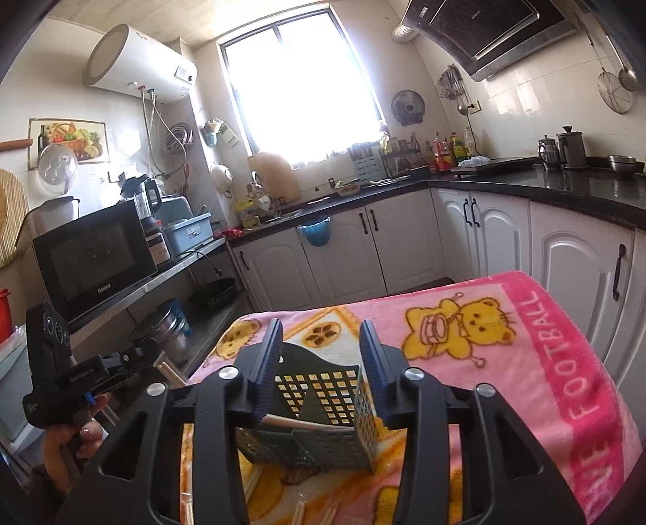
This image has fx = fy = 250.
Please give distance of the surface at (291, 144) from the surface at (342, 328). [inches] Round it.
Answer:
70 inches
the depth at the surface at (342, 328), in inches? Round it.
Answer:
21 inches
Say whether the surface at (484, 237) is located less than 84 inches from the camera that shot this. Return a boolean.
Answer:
True
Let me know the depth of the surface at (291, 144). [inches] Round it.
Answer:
73 inches
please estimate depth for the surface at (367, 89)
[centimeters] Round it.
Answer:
168 centimeters
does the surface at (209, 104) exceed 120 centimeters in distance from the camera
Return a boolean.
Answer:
True
